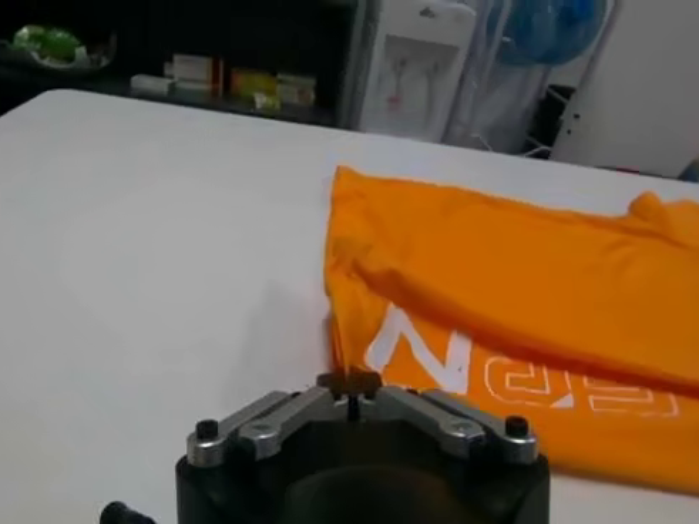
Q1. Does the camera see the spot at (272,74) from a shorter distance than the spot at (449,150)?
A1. No

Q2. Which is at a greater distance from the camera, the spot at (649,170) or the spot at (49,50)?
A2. spot at (649,170)

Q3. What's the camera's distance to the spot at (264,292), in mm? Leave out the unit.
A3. 311

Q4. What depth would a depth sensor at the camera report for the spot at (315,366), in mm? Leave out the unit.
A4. 265

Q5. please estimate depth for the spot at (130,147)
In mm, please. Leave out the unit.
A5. 452

